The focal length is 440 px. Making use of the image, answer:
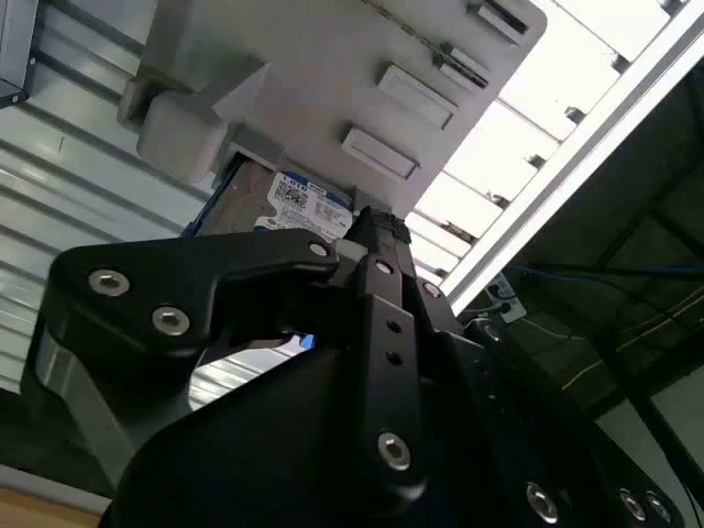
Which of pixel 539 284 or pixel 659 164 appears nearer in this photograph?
pixel 659 164

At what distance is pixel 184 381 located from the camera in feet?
0.234

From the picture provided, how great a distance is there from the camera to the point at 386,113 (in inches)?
11.80

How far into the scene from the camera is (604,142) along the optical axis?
0.317 metres

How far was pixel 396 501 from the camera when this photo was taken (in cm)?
5.8

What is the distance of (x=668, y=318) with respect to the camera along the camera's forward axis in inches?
53.27

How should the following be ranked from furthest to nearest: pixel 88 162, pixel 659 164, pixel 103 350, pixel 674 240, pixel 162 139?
pixel 674 240, pixel 659 164, pixel 88 162, pixel 162 139, pixel 103 350

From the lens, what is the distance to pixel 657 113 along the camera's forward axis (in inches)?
41.82

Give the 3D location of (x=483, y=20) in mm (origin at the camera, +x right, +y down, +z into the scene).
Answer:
(83, -150, 268)

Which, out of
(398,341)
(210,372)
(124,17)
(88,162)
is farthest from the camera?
(210,372)

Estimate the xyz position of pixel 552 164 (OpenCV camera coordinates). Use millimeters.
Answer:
(153, -74, 328)

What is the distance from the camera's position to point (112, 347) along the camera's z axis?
65 mm

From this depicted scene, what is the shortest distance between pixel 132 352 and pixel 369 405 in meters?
0.037

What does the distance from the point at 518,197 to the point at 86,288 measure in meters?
0.331

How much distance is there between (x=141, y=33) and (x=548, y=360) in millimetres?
1584

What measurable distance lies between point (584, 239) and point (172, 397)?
137.4 centimetres

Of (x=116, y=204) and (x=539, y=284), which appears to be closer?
(x=116, y=204)

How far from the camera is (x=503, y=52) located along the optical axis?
10.94 inches

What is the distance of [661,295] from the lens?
133.1 centimetres

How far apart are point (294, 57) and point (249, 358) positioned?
0.287 metres

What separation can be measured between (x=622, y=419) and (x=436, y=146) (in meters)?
1.641

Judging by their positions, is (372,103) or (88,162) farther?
(88,162)

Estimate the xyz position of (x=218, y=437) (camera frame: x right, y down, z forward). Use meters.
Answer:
(-0.019, 0.025, 0.061)
